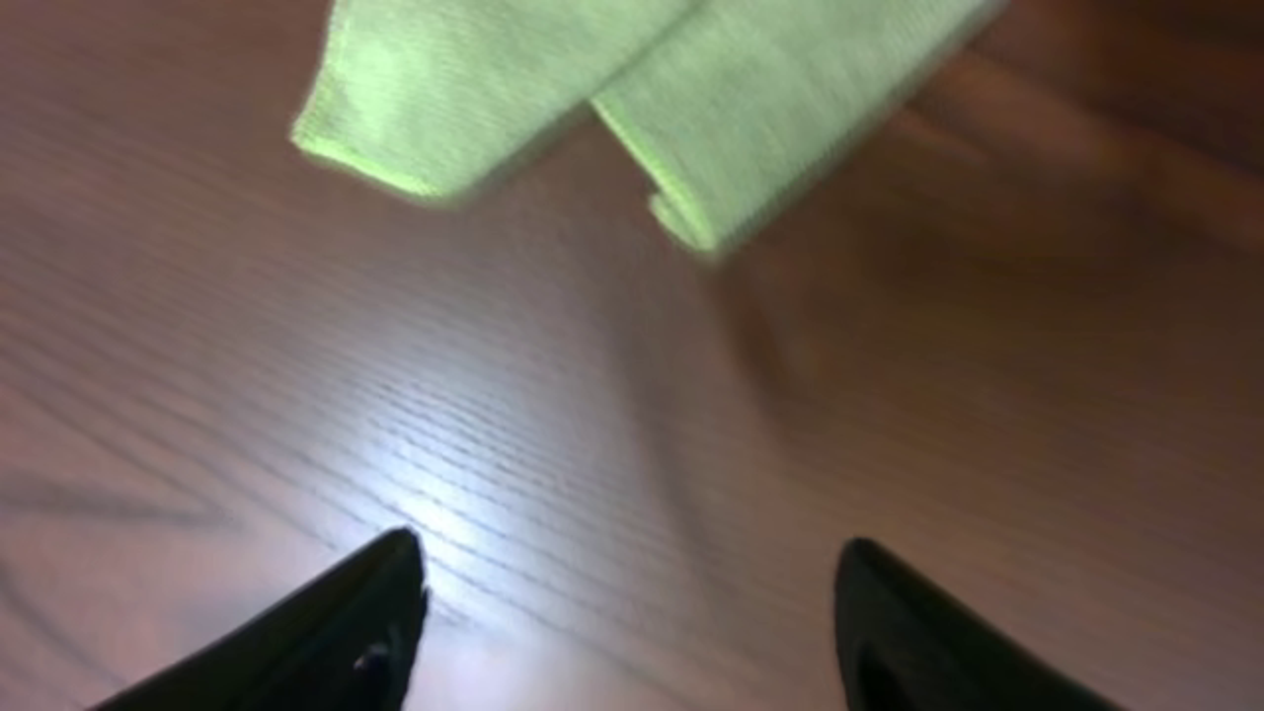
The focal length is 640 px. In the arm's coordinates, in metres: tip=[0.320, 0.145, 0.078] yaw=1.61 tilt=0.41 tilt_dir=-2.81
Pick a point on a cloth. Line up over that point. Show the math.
Cloth: at (455, 78)
Spot straight below the gripper: (666, 462)
Offset right in the image: about -0.060 m
Offset up in the image: about 0.108 m
Image right, in the arm's axes = (cos(yaw), sin(yaw)) = (cos(1.61), sin(1.61)) = (-0.039, 0.999)
Image up, in the arm's axes = (-sin(yaw), cos(yaw)) = (-0.999, -0.039)
Move = offset right * image right + offset up * image up = -0.060 * (-0.039, 0.999) + 0.108 * (-0.999, -0.039) = (-0.106, -0.064) m
New position = tip + move = (0.320, 0.145) + (-0.106, -0.064) = (0.214, 0.081) m
Distance to move = sqrt((-0.106)^2 + (-0.064)^2) = 0.124 m
Already lined up (within 0.02 m)? 0.124 >= 0.02, so no
